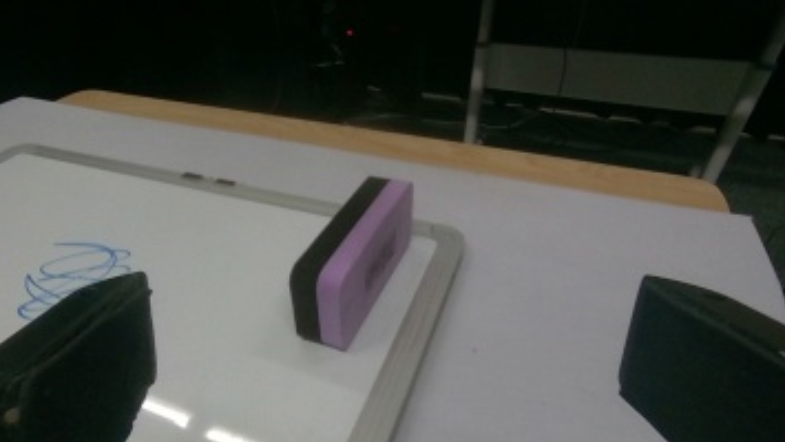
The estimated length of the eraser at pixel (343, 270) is 11.0cm.
